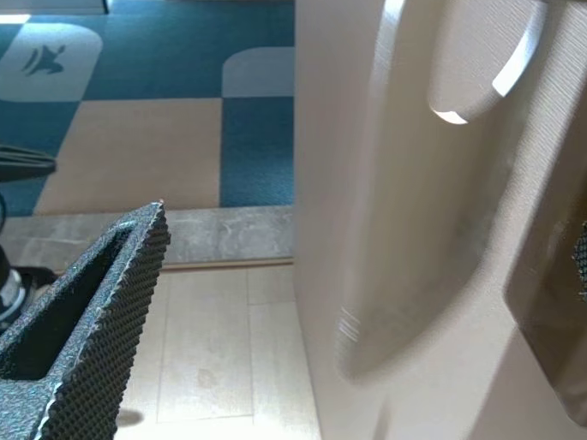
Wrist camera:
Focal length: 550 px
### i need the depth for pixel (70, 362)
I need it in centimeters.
7.9 centimeters.

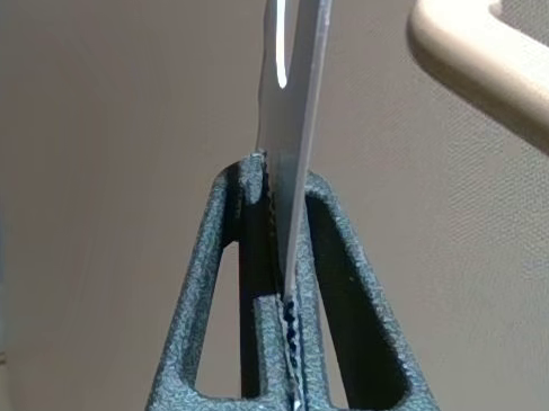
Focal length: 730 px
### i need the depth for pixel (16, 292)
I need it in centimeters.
103.1 centimeters.

